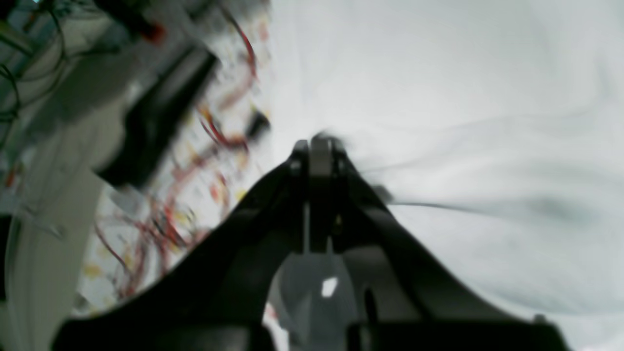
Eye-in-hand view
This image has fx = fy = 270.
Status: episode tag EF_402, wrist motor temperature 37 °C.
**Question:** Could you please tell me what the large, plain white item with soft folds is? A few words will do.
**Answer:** A piece of white cloth

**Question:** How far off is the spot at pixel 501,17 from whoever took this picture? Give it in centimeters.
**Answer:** Its depth is about 17.7 cm.

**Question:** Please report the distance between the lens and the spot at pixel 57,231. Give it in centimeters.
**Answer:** Somewhere near 35.1 cm.

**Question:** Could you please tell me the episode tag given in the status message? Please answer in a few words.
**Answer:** EF_402

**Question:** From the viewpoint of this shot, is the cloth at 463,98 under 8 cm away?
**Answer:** No

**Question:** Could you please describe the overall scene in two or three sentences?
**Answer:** A dark gripper reaches in from the bottom of the view towards a large piece of white fabric with some folds in it. To the left there is a surface with a busy, multicoloured pattern, and a blurry black object and a greyish area lie beyond it. Much of the picture is out of focus.

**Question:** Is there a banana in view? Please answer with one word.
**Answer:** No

